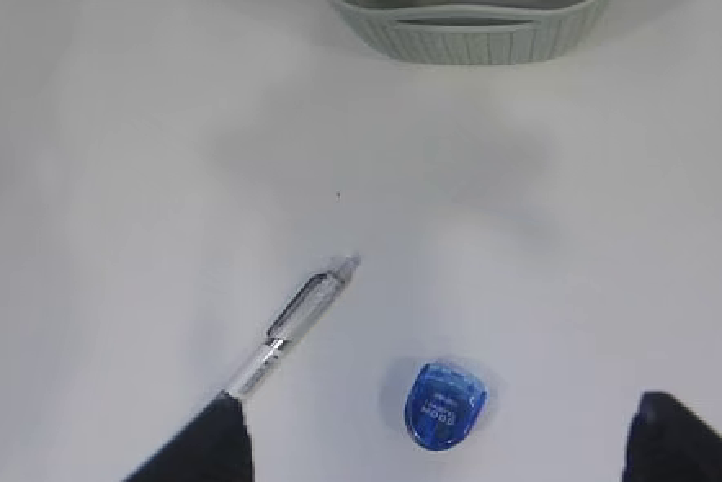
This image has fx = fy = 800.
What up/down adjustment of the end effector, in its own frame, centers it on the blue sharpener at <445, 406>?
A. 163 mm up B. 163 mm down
B.
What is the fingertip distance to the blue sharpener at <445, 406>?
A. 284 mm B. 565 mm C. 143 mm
A.
